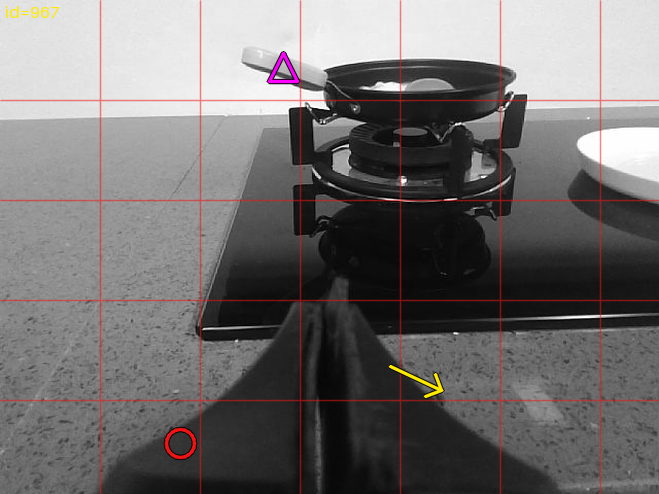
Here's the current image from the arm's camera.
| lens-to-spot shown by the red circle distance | 6.1 cm |
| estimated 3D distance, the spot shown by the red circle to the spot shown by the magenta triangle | 32.6 cm |
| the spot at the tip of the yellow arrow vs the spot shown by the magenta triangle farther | The spot shown by the magenta triangle |
